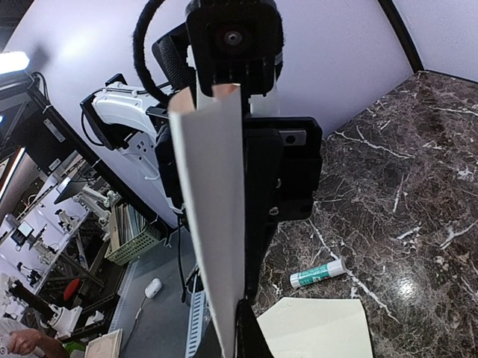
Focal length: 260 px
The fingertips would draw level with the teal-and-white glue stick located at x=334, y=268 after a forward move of 192 mm.
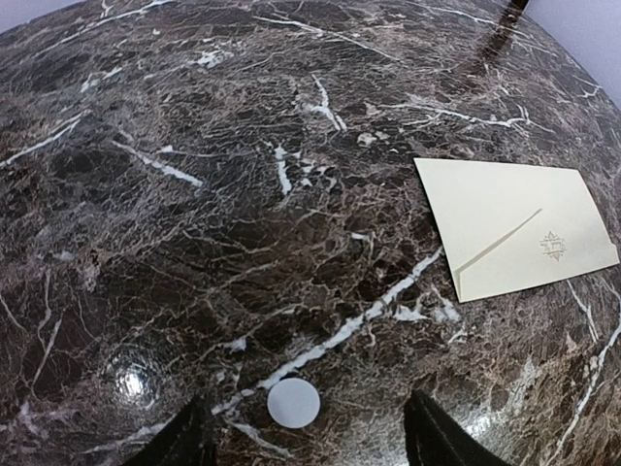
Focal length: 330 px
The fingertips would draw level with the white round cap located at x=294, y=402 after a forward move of 42 mm.
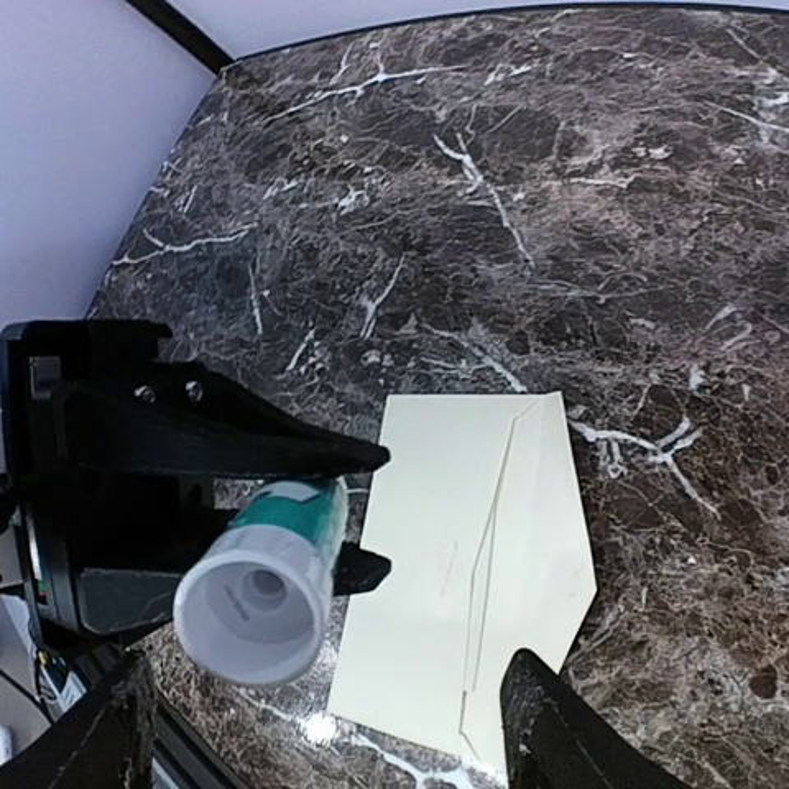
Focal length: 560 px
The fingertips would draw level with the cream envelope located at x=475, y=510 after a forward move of 201 mm.
